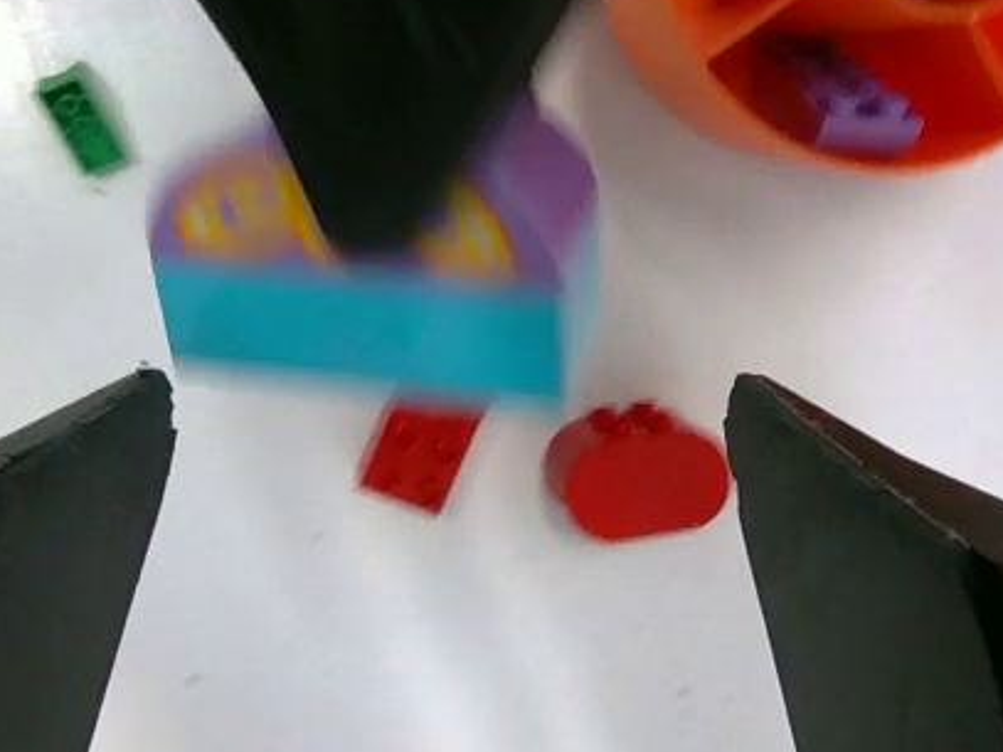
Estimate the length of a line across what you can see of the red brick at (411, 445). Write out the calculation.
Real size ≈ 3.2 cm
Edges: (376, 430), (459, 467)
Apparent size = sqrt((459 - 376)^2 + (467 - 430)^2) = 91 px
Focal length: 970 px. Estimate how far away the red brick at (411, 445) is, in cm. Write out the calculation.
Depth = focal length * real size / apparent size = 970 * 3.2 / 91 = 34.1 cm
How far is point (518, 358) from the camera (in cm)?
13.6
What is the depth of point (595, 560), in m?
0.378
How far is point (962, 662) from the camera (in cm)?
7.6
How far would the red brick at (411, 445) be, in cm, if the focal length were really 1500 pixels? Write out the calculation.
Depth = focal length * real size / apparent size = 1500 * 3.2 / 91 = 52.7 cm
